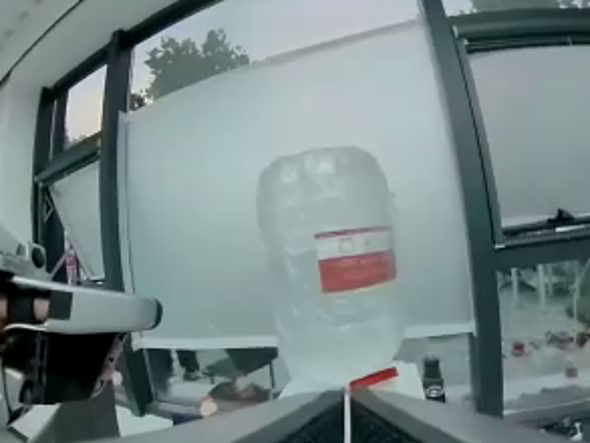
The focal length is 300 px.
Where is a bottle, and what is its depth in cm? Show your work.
Pixel: (325, 206)
Edges: (271, 274), (395, 259)
Size in the image = sqrt((395 - 271)^2 + (274 - 259)^2) = 125 px
Actual size ≈ 22.0 cm
Distance from the camera = focal length * actual size / size in the image = 300 * 22.0 / 125 = 52.8 cm
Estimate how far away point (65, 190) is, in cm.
162.3
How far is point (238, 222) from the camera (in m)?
1.245
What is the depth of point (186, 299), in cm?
131.6
